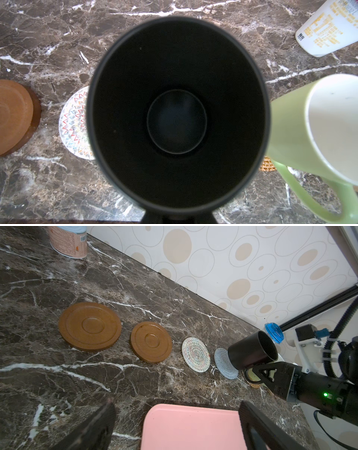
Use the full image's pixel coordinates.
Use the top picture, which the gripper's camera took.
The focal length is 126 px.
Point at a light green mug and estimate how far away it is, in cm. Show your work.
Position in the image: (290, 131)
Edge pixels: (311, 83), (311, 211)
Size in pixels = 211 − 83 = 128 px
True size ≈ 11.7 cm
Distance = focal length × true size / size in pixels = 126 × 11.7 / 128 = 11.5 cm
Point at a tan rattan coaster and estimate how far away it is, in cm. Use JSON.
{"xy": [268, 164], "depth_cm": 19.2}
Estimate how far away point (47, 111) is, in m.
0.20
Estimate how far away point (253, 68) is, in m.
0.06
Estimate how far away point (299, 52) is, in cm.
23.8
